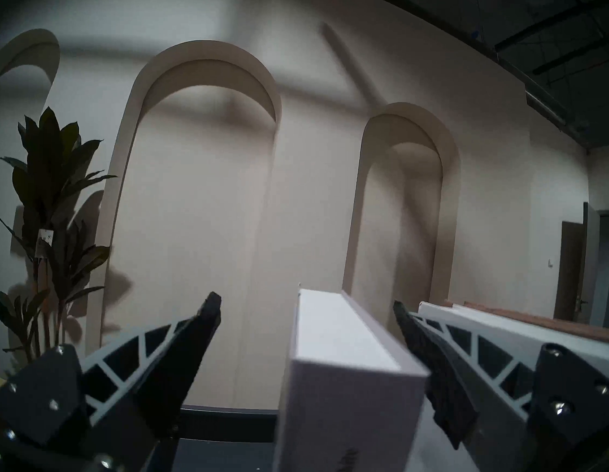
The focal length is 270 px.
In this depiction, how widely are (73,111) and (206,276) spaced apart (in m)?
1.12

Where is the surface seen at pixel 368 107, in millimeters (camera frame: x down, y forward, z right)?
(-791, 1569, 388)

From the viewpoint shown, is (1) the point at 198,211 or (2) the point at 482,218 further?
(2) the point at 482,218

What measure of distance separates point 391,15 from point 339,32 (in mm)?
508

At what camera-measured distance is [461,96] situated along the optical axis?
178.7 cm

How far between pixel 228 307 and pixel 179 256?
1.313ft

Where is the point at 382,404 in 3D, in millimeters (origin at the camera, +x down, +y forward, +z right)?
(46, 67, 21)

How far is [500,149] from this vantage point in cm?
187.6

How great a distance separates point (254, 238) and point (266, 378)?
30.97 inches

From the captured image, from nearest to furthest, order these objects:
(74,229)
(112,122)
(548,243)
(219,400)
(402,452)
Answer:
(402,452) → (74,229) → (112,122) → (219,400) → (548,243)

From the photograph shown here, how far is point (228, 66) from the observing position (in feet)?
5.06

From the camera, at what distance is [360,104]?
5.106ft

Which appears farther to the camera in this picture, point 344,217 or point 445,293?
point 445,293

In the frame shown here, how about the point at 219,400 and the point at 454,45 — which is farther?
the point at 454,45

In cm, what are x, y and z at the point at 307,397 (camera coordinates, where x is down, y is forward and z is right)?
(4.3, 6.7, 0.1)

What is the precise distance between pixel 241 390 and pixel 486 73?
292.8cm

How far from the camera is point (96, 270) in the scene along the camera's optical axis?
4.111ft

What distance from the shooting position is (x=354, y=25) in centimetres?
156.8

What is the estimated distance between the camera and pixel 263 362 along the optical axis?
1.38 metres

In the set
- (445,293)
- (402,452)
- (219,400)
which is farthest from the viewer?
(445,293)

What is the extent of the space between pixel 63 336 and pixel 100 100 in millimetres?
1195

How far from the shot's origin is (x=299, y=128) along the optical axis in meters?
1.45

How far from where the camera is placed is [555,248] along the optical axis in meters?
2.35
